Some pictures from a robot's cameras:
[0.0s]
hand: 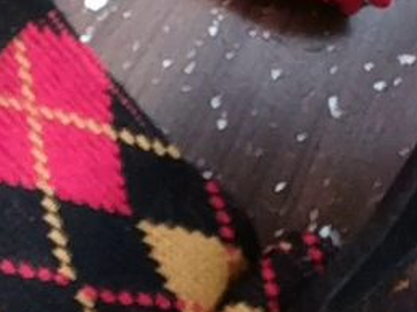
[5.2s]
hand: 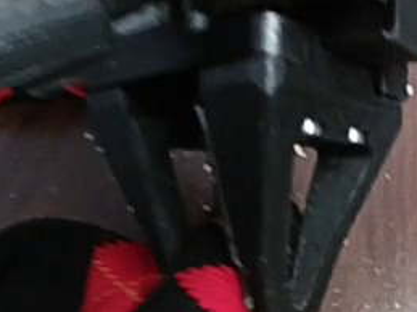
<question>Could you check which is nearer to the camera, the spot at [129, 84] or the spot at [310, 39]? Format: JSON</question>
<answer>{"result": "spot at [310, 39]"}</answer>
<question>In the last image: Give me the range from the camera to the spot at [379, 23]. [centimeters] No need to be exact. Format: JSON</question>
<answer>{"result_cm": 12}</answer>
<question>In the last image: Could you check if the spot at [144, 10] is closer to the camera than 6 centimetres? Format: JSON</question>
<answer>{"result": false}</answer>
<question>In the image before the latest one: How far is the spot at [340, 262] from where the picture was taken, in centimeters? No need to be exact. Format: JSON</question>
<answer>{"result_cm": 10}</answer>
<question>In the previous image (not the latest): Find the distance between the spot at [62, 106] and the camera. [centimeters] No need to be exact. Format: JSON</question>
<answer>{"result_cm": 11}</answer>
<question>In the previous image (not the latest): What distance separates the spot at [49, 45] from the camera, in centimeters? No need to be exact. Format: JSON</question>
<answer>{"result_cm": 11}</answer>
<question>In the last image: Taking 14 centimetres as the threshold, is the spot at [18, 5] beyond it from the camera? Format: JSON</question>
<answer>{"result": false}</answer>
